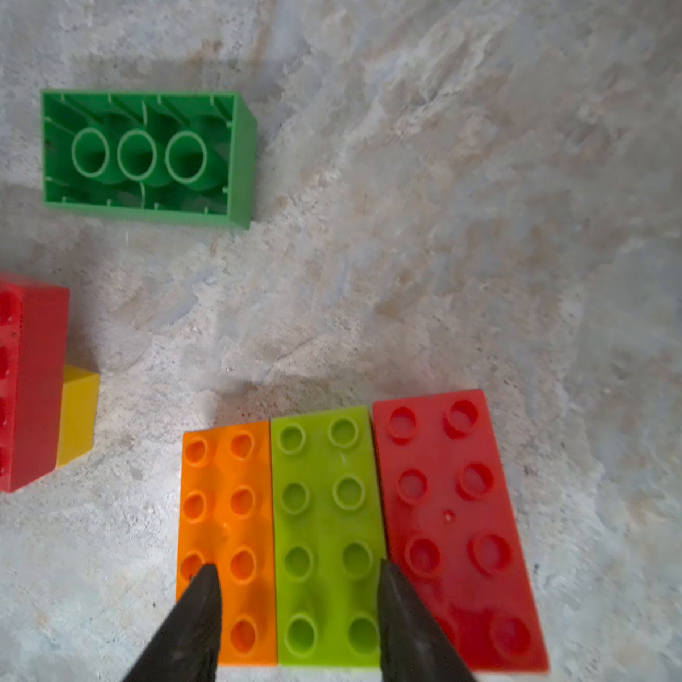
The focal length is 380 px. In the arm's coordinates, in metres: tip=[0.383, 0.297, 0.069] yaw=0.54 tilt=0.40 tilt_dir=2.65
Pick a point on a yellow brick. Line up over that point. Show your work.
Yellow brick: at (78, 413)
Where the gripper would land: (303, 556)
Error right in the image: about -0.096 m
Error up in the image: about 0.024 m
Image right, in the arm's axes = (cos(yaw), sin(yaw)) = (cos(0.54), sin(0.54)) = (0.858, 0.514)
Image up, in the arm's axes = (-sin(yaw), cos(yaw)) = (-0.514, 0.858)
Move = error right * image right + error up * image up = -0.096 * (0.858, 0.514) + 0.024 * (-0.514, 0.858) = (-0.095, -0.029) m
Goal = tip + move = (0.383, 0.297) + (-0.095, -0.029) = (0.288, 0.268) m
Length of the move = sqrt((-0.095)^2 + (-0.029)^2) = 0.099 m
Lined up before moving (within 0.02 m)? 0.099 >= 0.02, so no
